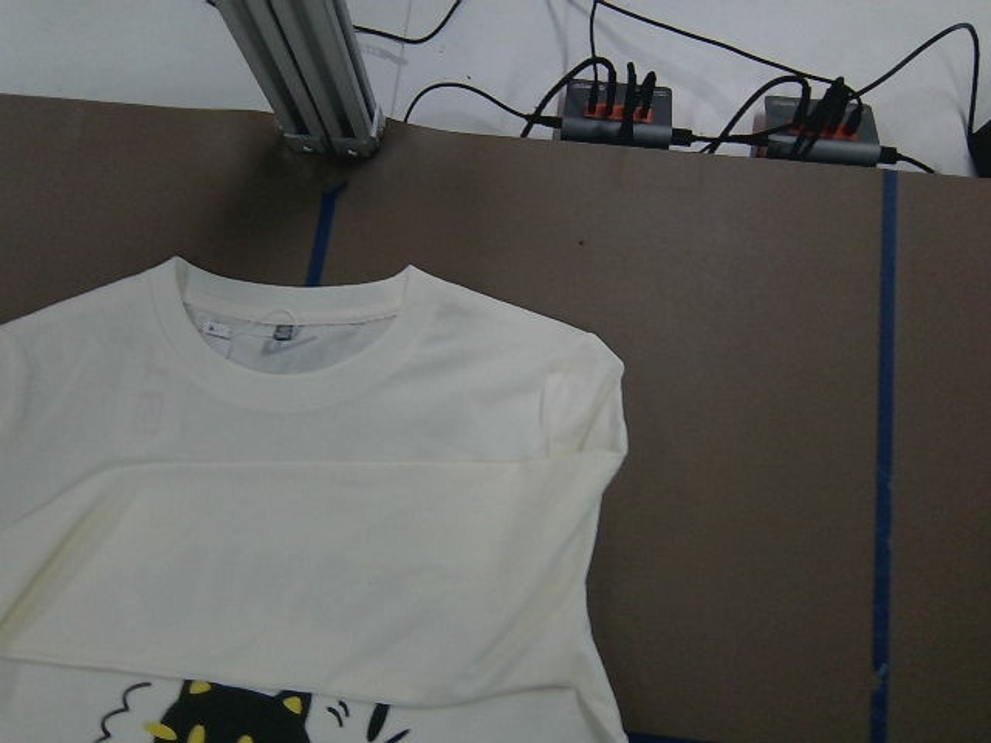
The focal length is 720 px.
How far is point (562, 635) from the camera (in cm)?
43.7
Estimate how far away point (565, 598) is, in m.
0.44
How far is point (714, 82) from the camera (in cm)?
64.7
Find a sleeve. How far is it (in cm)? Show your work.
Pixel: (582, 390)
Edge pixels: (544, 394), (621, 394)
Size in pixels = 621 - 544 = 77 px
Physical size ≈ 5.2 cm
Distance = focal length * physical size / size in pixels = 720 * 5.2 / 77 = 48.6 cm
